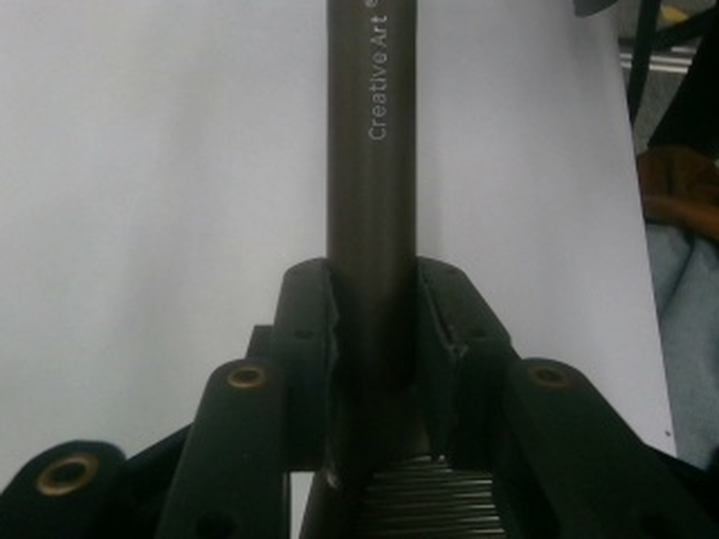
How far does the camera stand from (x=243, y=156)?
233mm

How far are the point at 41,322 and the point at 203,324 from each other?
2.63 inches

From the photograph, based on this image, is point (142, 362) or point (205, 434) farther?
point (142, 362)

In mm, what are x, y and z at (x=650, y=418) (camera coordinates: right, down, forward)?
(113, 58, 197)

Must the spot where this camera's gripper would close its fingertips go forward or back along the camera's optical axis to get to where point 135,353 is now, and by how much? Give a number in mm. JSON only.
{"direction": "forward", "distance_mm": 76}

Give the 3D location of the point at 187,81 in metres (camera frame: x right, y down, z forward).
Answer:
(-0.090, -0.098, 0.249)

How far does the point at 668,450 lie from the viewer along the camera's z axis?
19.3cm

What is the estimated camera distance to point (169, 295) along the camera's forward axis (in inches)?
7.92

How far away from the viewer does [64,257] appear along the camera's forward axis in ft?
0.67

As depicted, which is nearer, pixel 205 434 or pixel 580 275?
pixel 205 434

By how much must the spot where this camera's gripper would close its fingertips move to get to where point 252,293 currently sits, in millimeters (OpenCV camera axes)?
(-47, 2, 91)

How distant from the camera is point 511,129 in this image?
0.25 meters

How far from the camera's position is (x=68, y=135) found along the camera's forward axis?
9.03 inches

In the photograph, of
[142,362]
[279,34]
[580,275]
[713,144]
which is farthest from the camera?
[713,144]

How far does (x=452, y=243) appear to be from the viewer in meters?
0.22

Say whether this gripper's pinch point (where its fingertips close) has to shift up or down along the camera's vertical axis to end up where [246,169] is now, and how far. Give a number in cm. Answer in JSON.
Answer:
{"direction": "up", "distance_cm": 5.5}

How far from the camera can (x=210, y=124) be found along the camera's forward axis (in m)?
0.24

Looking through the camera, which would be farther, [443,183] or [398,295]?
[443,183]

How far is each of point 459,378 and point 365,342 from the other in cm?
1.8

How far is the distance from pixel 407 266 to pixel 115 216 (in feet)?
0.58

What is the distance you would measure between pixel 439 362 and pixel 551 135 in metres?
0.21

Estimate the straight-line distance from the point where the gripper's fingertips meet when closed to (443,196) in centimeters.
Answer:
13.3

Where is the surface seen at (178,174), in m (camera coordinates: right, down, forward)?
(-0.086, -0.045, 0.226)

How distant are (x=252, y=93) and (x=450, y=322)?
21.1cm

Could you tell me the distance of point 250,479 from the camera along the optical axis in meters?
0.05

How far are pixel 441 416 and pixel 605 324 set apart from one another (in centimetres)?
16.3

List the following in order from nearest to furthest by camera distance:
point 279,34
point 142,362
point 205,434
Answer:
point 205,434, point 142,362, point 279,34
